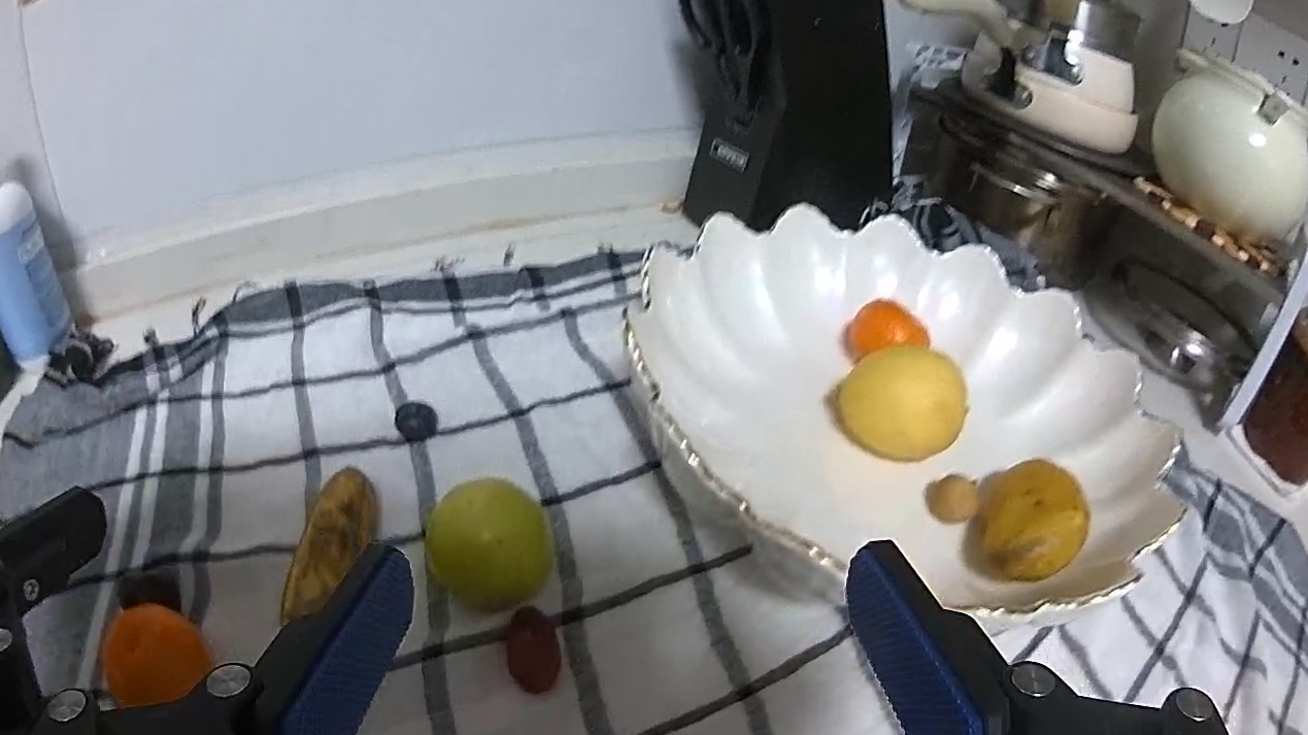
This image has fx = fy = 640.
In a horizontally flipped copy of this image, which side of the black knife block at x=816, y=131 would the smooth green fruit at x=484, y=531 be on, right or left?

right

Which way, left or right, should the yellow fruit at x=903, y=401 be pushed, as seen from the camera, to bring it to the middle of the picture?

left

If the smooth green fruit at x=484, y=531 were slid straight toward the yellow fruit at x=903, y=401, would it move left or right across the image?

right

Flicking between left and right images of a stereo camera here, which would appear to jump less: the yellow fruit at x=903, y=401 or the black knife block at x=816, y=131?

the black knife block

